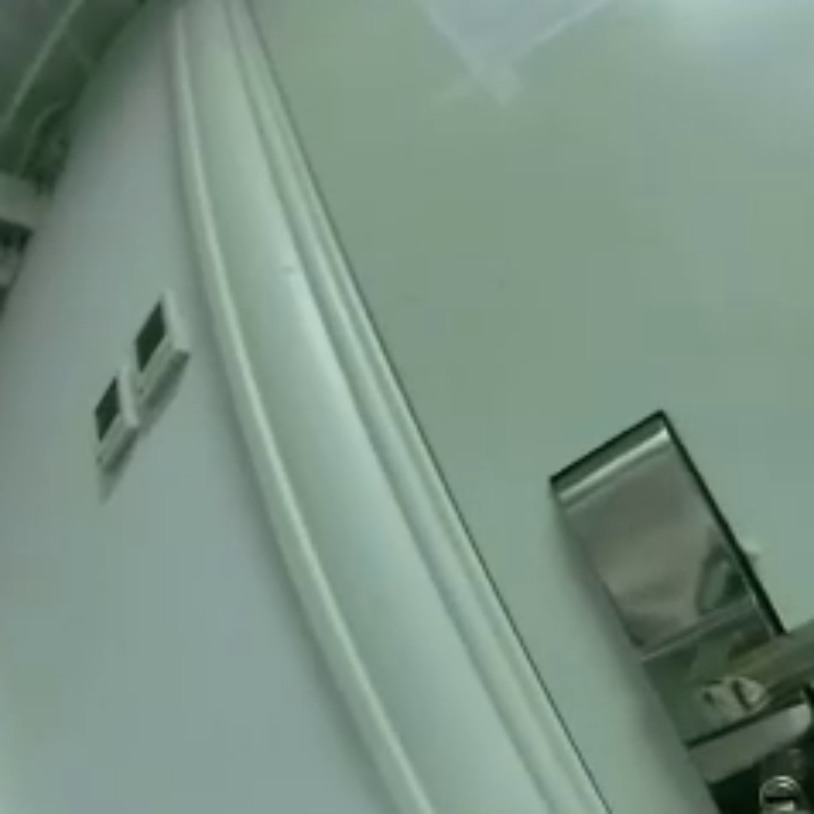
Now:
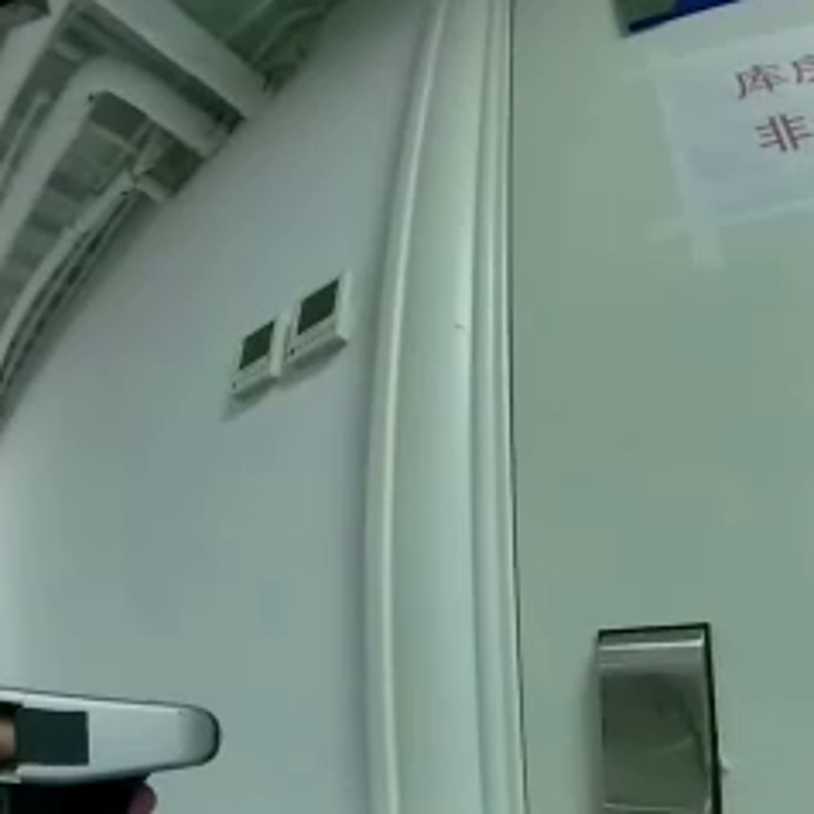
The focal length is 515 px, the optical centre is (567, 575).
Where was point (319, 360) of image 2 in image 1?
[169, 384]
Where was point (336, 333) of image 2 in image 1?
[176, 349]
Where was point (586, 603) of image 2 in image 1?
[526, 459]
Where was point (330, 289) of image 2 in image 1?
[155, 315]
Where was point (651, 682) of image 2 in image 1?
[629, 503]
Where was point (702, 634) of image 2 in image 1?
[662, 425]
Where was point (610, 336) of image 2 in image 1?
[442, 201]
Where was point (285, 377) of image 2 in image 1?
[144, 421]
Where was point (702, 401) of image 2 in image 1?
[559, 209]
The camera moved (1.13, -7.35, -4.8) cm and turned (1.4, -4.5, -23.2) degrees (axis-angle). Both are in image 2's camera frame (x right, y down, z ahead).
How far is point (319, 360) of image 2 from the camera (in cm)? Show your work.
In image 1: (169, 384)
Lens distortion: too large to triangulate
Depth ≈ 47.2 cm
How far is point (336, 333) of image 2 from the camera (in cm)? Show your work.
In image 1: (176, 349)
Lens distortion: too large to triangulate
Depth ≈ 44.9 cm
